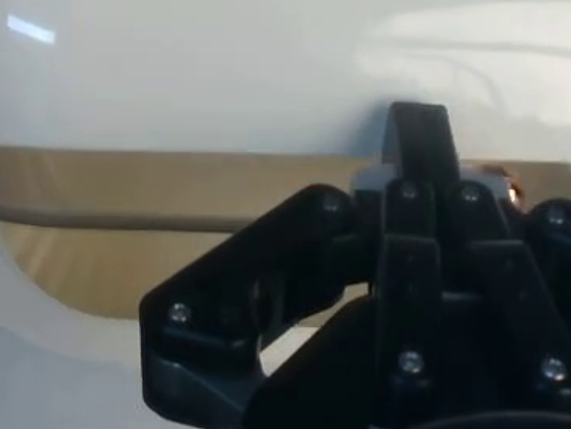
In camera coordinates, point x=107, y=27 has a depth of 24.7 centimeters.
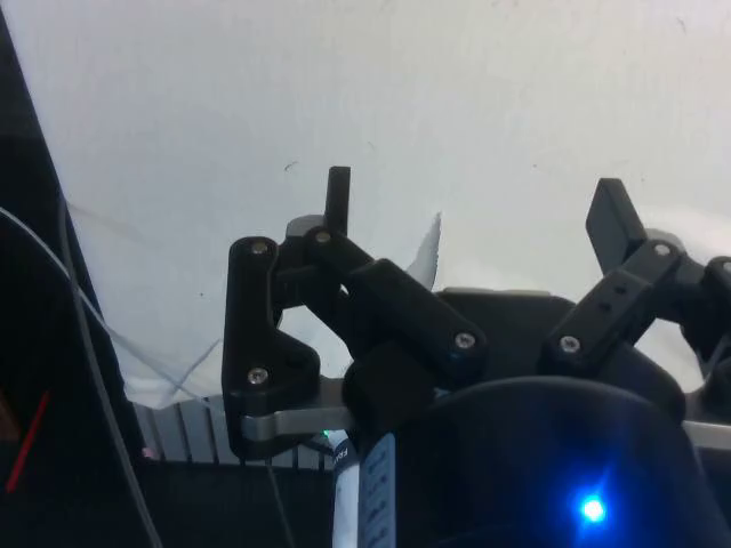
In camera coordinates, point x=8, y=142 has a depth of 130.8 centimeters.
